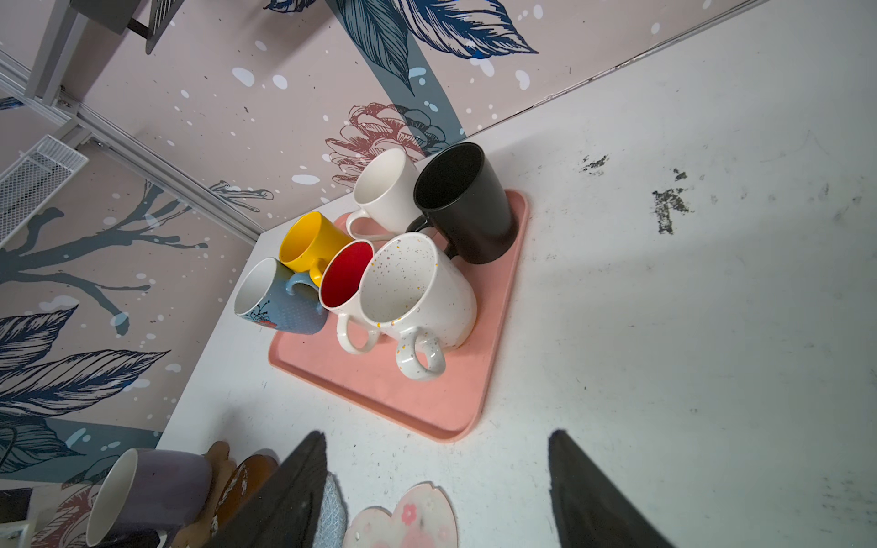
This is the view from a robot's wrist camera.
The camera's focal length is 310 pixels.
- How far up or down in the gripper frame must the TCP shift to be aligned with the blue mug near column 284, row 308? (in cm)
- 13.5 cm down
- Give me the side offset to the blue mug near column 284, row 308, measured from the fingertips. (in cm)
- 19.4 cm to the left
